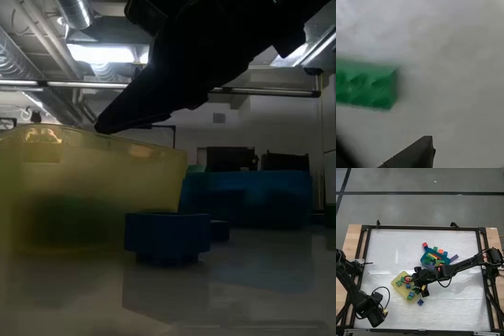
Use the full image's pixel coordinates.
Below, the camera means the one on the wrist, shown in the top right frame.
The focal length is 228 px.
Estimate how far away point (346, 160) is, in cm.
22.7
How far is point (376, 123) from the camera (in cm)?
21.6
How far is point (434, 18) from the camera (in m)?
0.171
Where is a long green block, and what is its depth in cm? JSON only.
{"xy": [353, 83], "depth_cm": 17.5}
